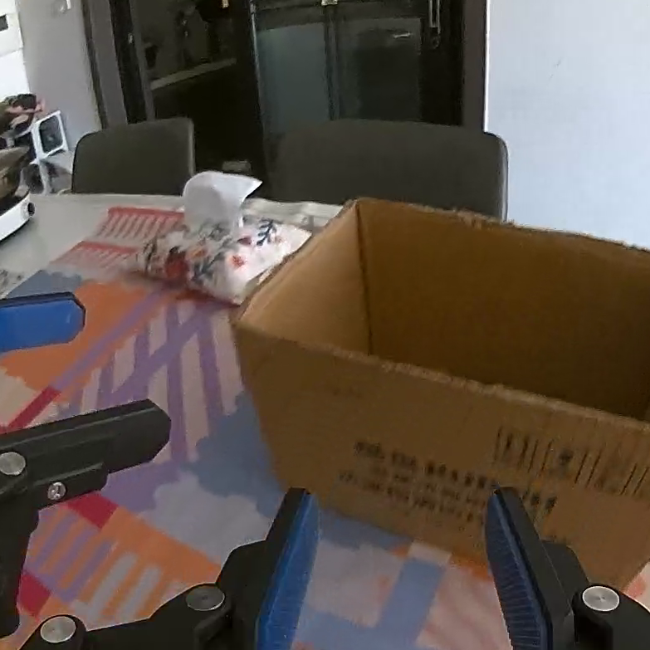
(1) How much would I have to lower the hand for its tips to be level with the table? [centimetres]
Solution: 17.4cm
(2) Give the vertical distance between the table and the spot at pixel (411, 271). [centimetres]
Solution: 10.6cm
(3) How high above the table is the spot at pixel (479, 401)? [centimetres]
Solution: 14.3cm
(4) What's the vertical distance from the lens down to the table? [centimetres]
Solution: 28.5cm
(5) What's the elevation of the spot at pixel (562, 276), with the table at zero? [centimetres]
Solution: 12.6cm
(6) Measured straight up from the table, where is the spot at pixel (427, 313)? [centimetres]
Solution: 7.4cm
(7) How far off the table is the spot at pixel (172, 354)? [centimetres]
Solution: 0.0cm
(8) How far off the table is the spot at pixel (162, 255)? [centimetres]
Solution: 4.2cm
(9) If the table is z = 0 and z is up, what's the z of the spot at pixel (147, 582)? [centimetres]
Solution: 0.0cm
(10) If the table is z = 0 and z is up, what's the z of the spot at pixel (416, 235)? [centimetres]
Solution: 13.5cm
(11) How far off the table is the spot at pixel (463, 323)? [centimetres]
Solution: 7.1cm
